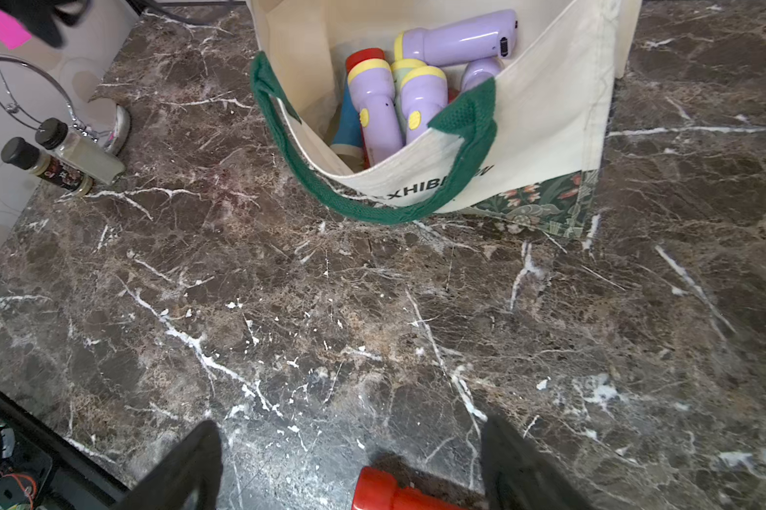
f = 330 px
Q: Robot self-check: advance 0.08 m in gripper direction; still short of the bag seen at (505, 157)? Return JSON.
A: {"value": true}
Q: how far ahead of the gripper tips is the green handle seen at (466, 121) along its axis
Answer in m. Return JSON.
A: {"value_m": 0.120}
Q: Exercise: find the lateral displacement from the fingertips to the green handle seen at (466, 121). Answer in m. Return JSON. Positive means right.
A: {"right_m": 0.060}
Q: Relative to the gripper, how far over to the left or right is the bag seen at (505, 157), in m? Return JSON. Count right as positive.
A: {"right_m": 0.109}
